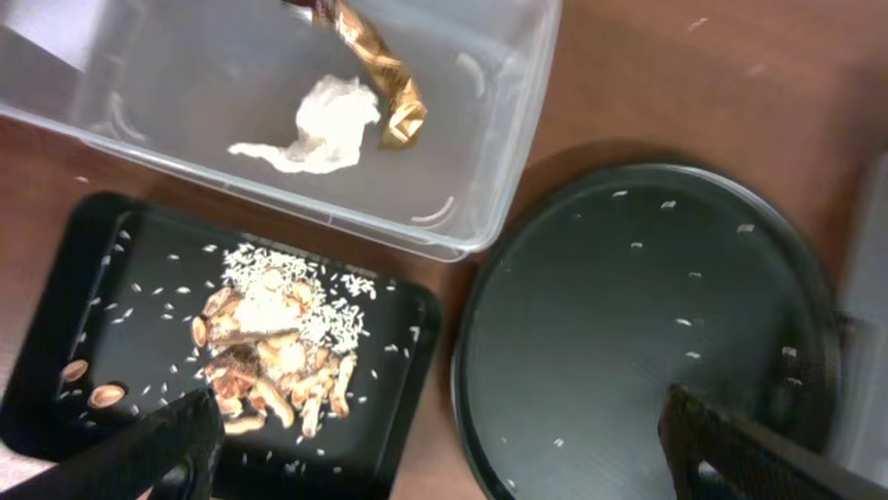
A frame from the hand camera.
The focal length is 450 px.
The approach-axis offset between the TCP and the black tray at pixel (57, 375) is 19 centimetres.
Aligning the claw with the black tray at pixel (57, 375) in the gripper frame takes 29 centimetres to the left and 16 centimetres down.
